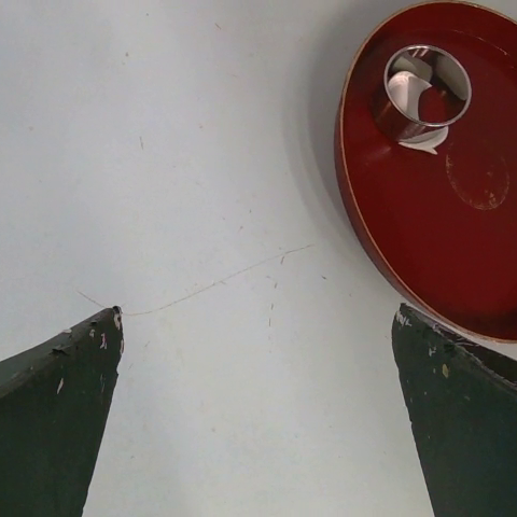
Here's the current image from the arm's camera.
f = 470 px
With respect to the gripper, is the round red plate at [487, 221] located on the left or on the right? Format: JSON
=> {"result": "right"}
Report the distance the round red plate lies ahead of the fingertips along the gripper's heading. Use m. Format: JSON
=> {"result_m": 0.202}
